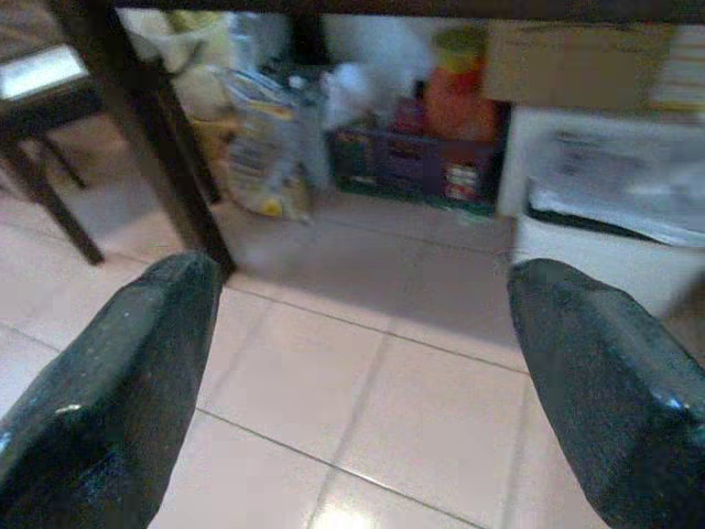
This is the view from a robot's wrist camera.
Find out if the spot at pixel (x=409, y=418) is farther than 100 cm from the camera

nope

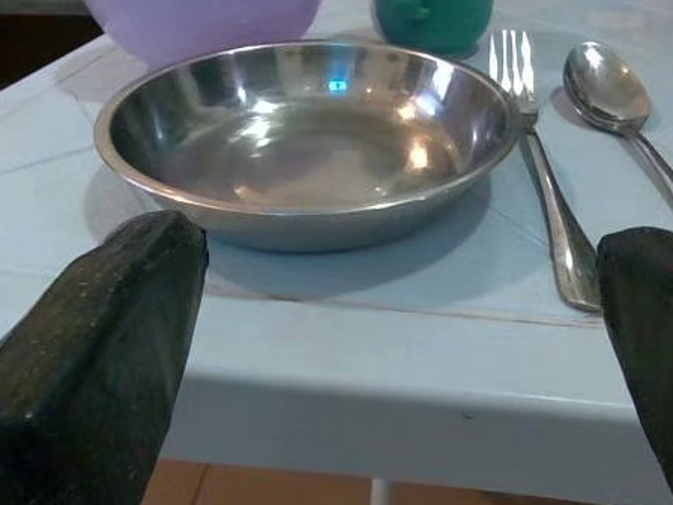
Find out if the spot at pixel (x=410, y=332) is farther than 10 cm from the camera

yep

